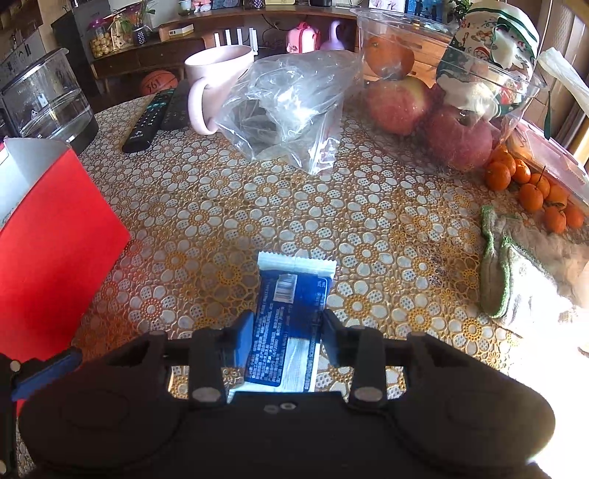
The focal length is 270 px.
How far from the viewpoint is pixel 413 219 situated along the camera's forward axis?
23.3 centimetres

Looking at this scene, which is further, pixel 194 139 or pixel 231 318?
pixel 194 139

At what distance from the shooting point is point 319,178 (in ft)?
0.858

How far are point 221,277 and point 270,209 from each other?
0.248 ft

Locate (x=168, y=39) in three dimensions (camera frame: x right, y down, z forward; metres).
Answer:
(-0.752, -1.321, 1.204)

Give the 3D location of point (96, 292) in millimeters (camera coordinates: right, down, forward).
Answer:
(-170, 36, 198)

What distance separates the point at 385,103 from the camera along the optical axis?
0.270 metres

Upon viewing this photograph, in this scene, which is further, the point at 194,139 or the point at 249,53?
the point at 194,139

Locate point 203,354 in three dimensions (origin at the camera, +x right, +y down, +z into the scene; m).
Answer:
(-0.025, 0.030, 0.073)

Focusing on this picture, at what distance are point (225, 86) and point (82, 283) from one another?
0.241 meters

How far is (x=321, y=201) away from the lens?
0.803 ft

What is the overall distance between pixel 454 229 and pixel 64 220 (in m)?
0.328

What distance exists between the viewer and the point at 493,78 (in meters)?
0.164

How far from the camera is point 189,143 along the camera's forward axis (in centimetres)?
30.3

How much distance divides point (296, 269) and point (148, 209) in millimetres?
176

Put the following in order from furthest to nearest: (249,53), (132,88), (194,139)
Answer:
(132,88) → (194,139) → (249,53)

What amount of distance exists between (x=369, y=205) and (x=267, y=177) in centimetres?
10.2

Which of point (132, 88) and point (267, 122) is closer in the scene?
point (267, 122)

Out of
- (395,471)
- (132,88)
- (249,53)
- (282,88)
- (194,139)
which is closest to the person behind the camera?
(395,471)

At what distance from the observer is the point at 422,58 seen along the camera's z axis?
0.218m

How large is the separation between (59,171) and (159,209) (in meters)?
0.119

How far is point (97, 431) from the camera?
0.035m

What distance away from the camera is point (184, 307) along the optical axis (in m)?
0.193
